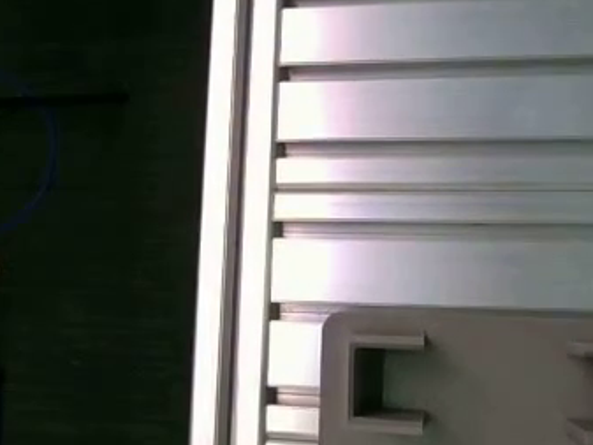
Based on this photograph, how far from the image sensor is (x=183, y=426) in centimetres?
106.2

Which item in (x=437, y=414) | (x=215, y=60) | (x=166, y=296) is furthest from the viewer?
(x=166, y=296)

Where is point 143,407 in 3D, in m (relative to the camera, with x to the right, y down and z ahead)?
(-0.235, 0.283, 1.076)

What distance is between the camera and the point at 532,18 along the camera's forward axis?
322mm

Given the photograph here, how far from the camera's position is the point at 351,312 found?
0.321 meters

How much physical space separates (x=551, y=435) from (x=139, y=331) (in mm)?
862

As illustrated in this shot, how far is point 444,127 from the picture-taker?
0.324m

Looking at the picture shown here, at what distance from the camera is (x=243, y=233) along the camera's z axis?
1.087ft

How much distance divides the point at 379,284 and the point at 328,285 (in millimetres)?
24

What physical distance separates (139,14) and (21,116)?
257mm

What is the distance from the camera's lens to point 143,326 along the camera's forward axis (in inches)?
42.82

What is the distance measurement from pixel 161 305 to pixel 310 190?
800mm

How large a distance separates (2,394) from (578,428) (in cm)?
101.8

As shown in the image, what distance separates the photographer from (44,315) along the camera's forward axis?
1107mm

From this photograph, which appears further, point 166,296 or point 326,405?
point 166,296

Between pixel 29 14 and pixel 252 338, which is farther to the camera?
pixel 29 14

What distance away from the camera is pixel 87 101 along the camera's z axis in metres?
1.121

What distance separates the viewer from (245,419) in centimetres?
32.4

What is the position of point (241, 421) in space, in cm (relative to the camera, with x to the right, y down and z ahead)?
(-2.5, 9.2, 32.5)

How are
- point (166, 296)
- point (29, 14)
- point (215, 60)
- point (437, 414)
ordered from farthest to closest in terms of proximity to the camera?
1. point (29, 14)
2. point (166, 296)
3. point (215, 60)
4. point (437, 414)

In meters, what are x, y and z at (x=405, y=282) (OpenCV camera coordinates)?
(0.050, 0.027, 0.319)

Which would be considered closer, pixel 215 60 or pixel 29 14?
pixel 215 60

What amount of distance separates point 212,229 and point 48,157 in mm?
883
